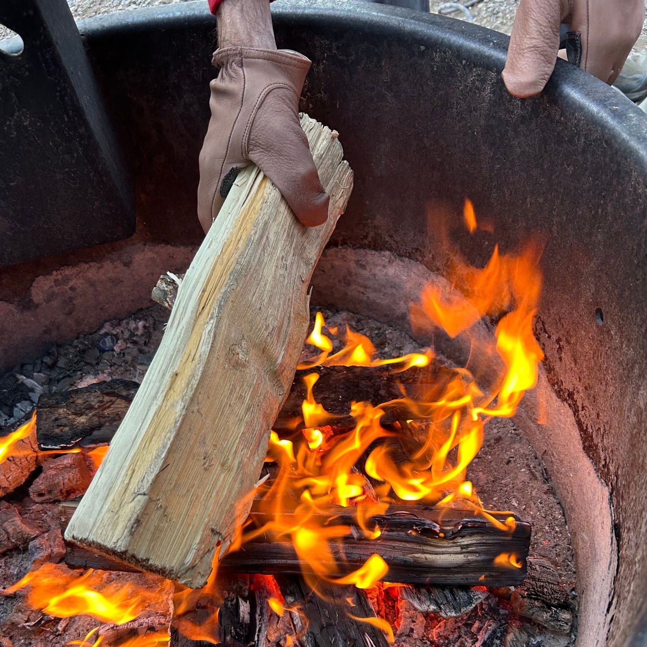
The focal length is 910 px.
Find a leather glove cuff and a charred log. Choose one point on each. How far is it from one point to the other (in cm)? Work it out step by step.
Leather glove cuff: pixel (267, 59), depth ≈ 83.9 cm
Charred log: pixel (396, 546), depth ≈ 85.9 cm
Gap across the image ≈ 47.1 cm
Depth gap = 85.9 - 83.9 = 2.0 cm
Straight-line distance = sqrt(gap across the image^2 + depth gap^2) = sqrt(47.1^2 + 2.0^2) = 47.1 cm
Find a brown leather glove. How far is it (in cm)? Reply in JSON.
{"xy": [259, 131], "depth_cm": 80.3}
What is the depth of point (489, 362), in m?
1.092
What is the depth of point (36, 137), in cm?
96.6
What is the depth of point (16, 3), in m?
0.884
